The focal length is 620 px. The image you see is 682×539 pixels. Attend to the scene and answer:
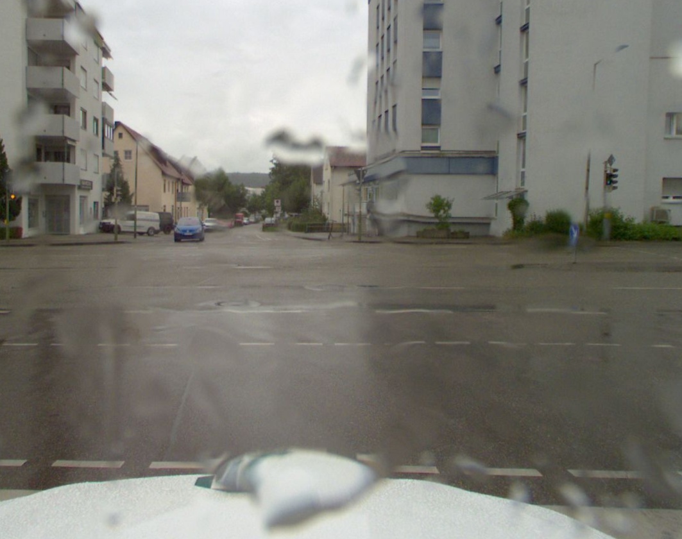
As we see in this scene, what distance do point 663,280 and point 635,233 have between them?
14172 millimetres

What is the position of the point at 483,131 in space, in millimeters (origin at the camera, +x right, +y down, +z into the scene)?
(8033, -8075, 38225)

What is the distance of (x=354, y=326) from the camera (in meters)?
10.7

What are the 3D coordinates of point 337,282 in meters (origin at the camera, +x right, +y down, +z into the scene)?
(-0.22, 0.33, 16.55)

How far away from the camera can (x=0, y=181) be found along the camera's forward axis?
3081 centimetres

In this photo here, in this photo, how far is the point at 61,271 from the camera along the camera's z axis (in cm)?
1855

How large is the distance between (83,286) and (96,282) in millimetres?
973

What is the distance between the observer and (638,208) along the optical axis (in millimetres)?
34227

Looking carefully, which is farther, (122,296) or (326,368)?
(122,296)

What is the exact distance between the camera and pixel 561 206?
33738 millimetres

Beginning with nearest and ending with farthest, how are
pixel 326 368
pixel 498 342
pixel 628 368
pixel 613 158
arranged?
1. pixel 326 368
2. pixel 628 368
3. pixel 498 342
4. pixel 613 158

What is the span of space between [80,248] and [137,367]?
872 inches

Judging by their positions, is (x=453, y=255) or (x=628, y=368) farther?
(x=453, y=255)

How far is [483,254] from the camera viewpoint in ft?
82.2

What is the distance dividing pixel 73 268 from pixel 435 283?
11535 millimetres

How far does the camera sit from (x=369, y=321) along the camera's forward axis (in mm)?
11120

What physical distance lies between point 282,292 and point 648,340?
24.9 ft

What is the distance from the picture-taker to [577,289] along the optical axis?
1620 centimetres

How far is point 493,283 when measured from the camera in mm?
17000

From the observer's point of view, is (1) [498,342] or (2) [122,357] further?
(1) [498,342]

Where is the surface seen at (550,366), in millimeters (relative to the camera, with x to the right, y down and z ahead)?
(2343, 1089, 7798)

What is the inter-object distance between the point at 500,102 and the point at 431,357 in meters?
32.7

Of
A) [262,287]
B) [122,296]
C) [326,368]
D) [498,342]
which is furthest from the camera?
[262,287]
